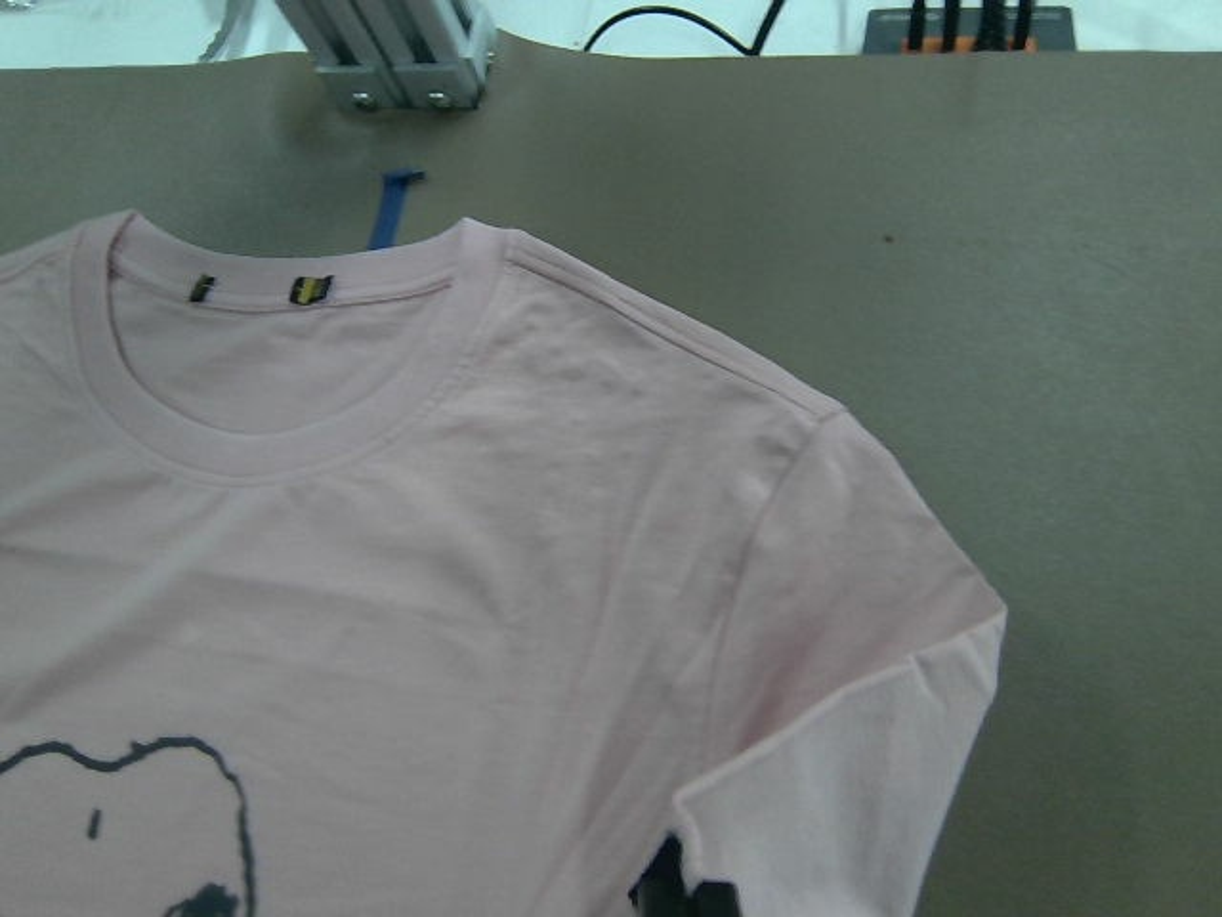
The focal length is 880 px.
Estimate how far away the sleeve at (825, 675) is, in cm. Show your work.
True size ≈ 7.5 cm
Opposite edges: (720, 639), (978, 728)
Size in pixels = √((978 - 720)² + (728 - 639)²) = 273 px
Depth = focal length · true size / size in pixels = 880 · 7.5 / 273 = 24.2 cm
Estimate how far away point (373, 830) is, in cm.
26.1
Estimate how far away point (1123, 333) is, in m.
0.268
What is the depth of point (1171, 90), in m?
0.293
